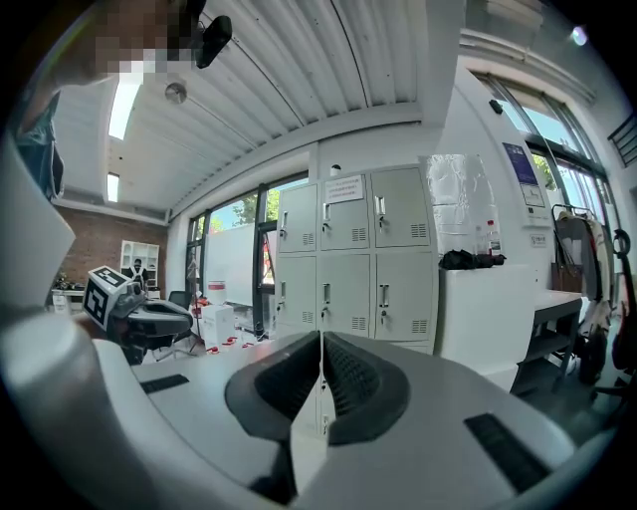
Q1. I'd like the distance from the camera to the lockers at pixel (x=354, y=263). Measure in m. Format: JSON
A1. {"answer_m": 0.773}

Q2. For this image, determine the depth of pixel (x=324, y=208). Measure in m. Format: JSON
A2. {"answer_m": 0.875}

Q3. From where the camera stands, is pixel (x=240, y=263) or pixel (x=302, y=306) closer? Format: JSON
A3. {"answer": "pixel (x=302, y=306)"}

Q4. Is the camera closer to pixel (x=229, y=336) than to pixel (x=233, y=251)? Format: JSON
A4. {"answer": true}

